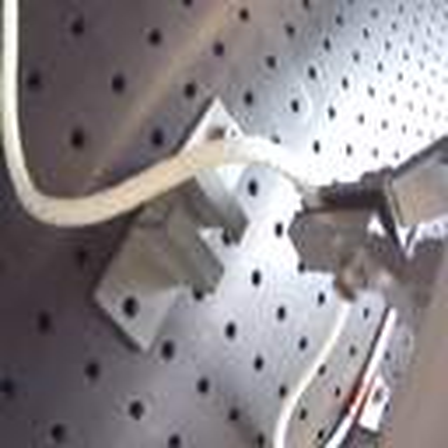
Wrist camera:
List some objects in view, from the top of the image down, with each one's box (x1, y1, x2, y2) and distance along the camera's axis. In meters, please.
- gray metal bracket: [94, 98, 248, 350]; 0.140 m
- white cable: [326, 308, 399, 448]; 0.240 m

